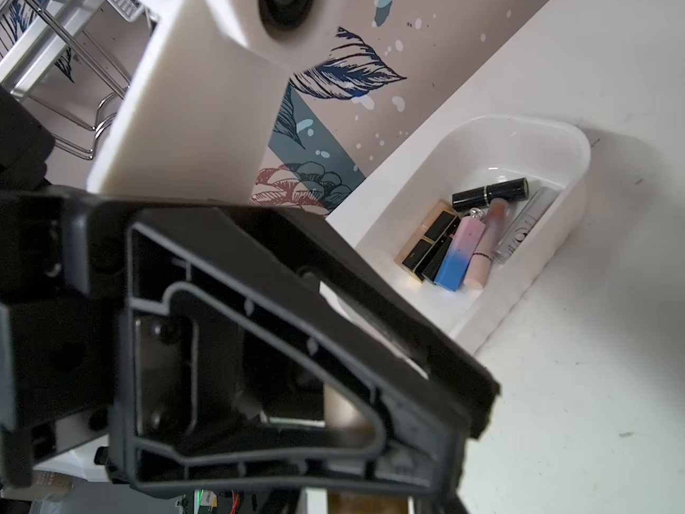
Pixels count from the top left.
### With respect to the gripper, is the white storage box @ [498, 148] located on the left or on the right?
Right.

